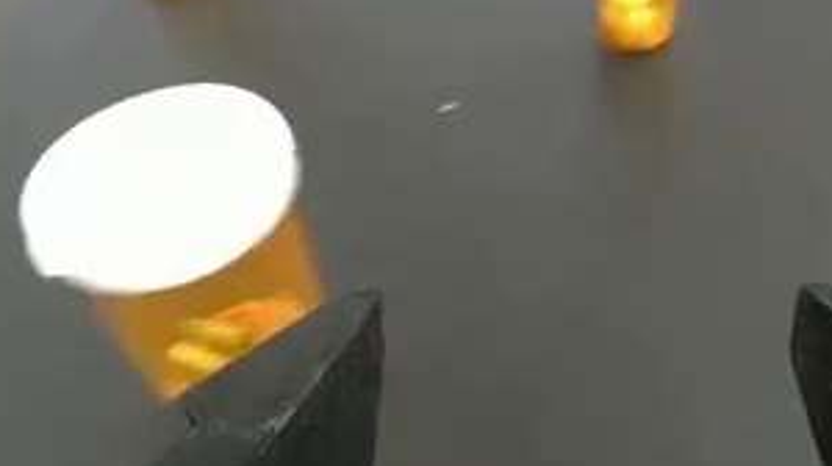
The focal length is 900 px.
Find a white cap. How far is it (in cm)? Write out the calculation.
Pixel: (159, 187)
Endpoints: (24, 235), (295, 144)
Apparent span = √((295 − 24)² + (235 − 144)²) = 286 px
Real span ≈ 4.8 cm
Distance = focal length × real span ÷ apparent span = 900 × 4.8 ÷ 286 = 15.1 cm
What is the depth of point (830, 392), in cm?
9.5
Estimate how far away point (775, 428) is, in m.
0.188
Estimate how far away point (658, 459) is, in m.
0.185
